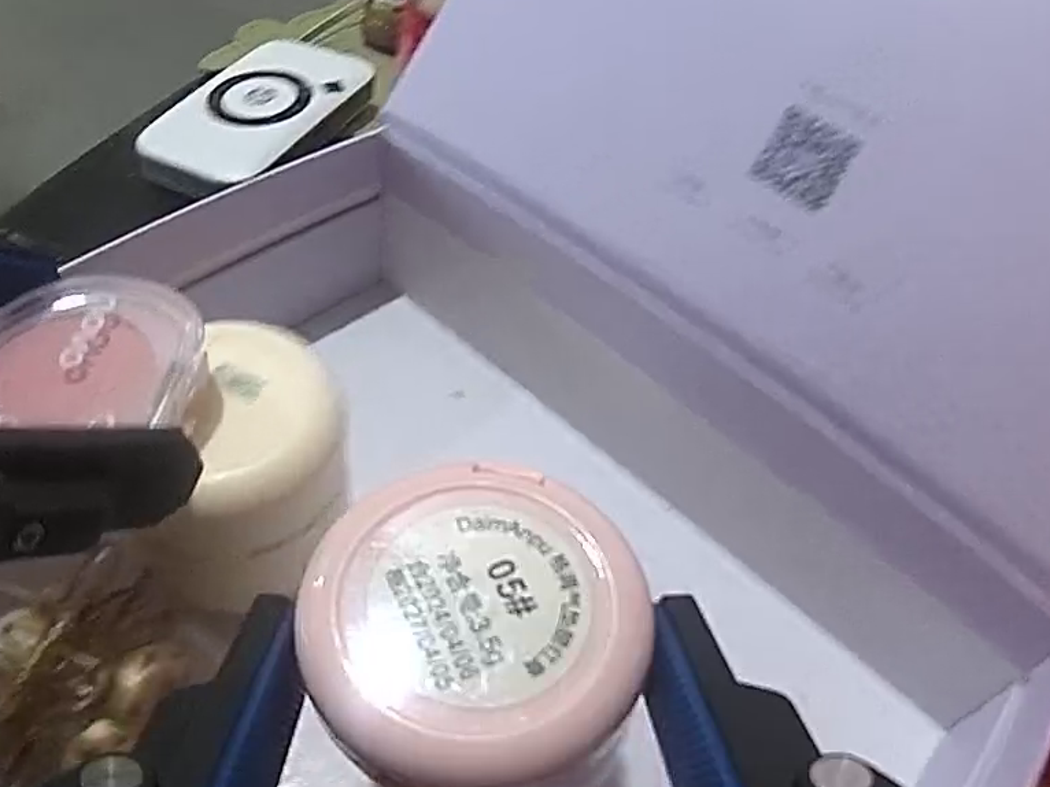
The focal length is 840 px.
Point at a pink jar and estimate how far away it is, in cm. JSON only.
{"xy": [474, 617], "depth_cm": 10.7}
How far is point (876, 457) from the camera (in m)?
0.161
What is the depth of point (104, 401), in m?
0.141
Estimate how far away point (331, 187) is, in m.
0.226
